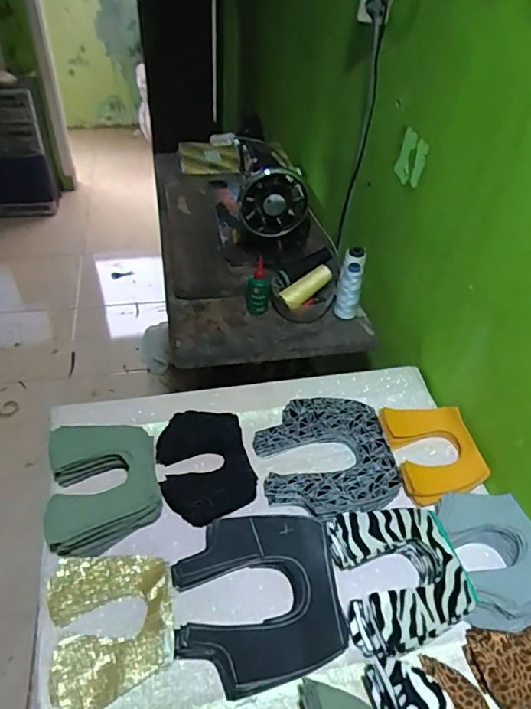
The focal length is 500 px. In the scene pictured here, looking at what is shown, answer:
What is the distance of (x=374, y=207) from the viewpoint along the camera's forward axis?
1009mm

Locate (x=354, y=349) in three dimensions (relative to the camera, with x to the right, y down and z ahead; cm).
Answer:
(16.9, -0.9, 94.6)

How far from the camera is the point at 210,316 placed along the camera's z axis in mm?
955

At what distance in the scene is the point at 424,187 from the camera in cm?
82.0

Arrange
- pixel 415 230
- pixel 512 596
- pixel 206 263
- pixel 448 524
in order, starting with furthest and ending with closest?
1. pixel 206 263
2. pixel 415 230
3. pixel 448 524
4. pixel 512 596

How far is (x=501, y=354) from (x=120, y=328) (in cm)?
163.0

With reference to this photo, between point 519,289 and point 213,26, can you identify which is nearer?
point 519,289

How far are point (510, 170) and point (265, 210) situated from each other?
0.44 metres

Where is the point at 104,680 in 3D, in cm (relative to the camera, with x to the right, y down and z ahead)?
(-16.8, 33.9, 51.9)

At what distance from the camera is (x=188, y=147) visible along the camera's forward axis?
1371 mm

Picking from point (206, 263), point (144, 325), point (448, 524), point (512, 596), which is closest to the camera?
point (512, 596)

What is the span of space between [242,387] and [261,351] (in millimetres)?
108

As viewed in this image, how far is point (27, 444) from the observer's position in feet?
4.97

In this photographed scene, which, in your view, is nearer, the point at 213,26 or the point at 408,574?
the point at 408,574

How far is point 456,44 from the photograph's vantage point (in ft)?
2.25

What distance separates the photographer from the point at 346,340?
0.93 metres

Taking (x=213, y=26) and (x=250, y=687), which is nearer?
(x=250, y=687)

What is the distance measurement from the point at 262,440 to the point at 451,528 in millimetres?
281

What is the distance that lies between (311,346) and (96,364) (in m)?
1.12

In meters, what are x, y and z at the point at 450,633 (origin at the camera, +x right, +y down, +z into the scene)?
(0.215, 0.324, 0.579)

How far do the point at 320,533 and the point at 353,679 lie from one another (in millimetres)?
154

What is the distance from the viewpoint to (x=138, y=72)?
235.4cm

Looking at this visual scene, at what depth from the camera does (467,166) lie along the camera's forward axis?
27.25 inches
